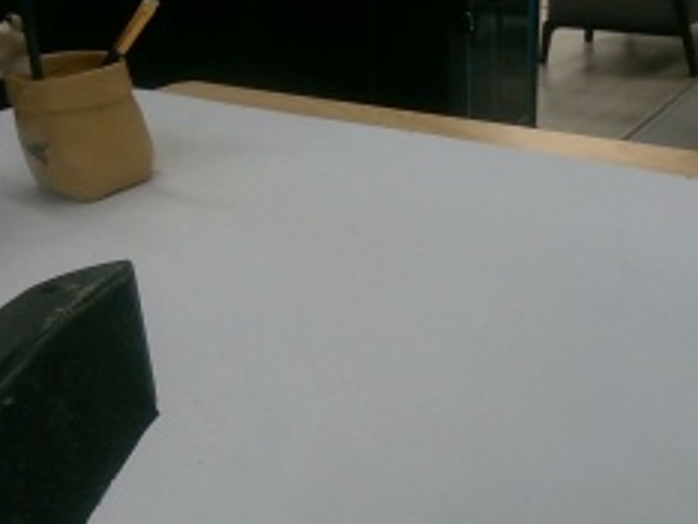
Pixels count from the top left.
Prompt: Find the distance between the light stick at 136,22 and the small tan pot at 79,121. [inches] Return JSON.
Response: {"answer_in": 2.7}

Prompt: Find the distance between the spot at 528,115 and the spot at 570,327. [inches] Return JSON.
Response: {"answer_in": 80.5}

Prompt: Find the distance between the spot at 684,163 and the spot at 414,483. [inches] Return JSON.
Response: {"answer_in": 13.8}

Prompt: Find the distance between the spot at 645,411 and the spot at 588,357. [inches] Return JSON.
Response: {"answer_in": 1.4}

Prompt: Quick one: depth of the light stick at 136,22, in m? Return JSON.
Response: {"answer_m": 0.411}

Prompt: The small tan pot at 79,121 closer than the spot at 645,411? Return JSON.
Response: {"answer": false}

